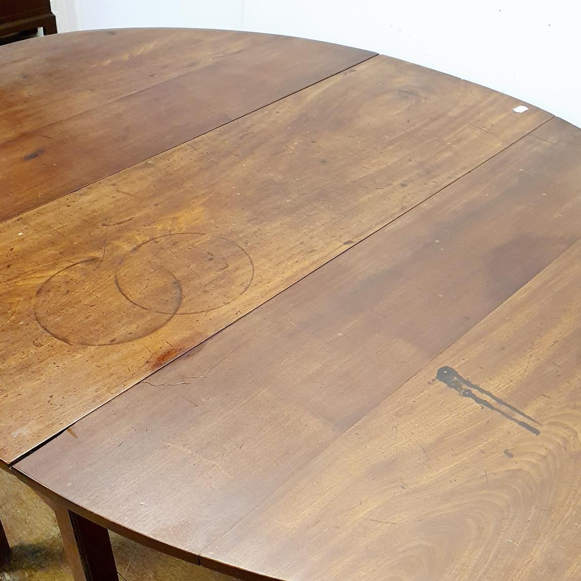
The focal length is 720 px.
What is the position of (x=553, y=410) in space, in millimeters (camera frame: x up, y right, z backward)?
(-119, 259, -719)

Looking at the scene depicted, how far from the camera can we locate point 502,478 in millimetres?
652

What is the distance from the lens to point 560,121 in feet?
3.98

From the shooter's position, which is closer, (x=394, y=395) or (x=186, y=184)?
(x=394, y=395)

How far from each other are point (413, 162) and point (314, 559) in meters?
0.68

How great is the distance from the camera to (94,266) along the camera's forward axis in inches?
34.4

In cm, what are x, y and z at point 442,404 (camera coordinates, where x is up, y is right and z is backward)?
(-11, 15, -72)

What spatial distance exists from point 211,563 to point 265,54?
42.1 inches

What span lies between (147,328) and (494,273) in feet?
1.40

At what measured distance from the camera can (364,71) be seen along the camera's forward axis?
1358mm

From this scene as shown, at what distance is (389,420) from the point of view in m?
0.70

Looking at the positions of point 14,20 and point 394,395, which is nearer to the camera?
point 394,395

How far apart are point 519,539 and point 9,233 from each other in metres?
0.70

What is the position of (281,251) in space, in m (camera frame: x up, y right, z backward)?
(0.05, -0.01, -0.92)

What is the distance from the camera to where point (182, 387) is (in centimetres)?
72

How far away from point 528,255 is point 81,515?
0.62 m

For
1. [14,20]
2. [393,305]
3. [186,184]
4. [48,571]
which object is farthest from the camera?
[14,20]

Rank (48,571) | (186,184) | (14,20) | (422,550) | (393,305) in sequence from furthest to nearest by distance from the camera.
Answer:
(14,20), (48,571), (186,184), (393,305), (422,550)

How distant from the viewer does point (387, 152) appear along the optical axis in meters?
1.12

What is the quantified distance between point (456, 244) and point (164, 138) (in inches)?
19.3

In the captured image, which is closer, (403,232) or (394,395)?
(394,395)

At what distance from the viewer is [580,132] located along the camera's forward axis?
1185 millimetres

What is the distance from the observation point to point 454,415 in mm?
705
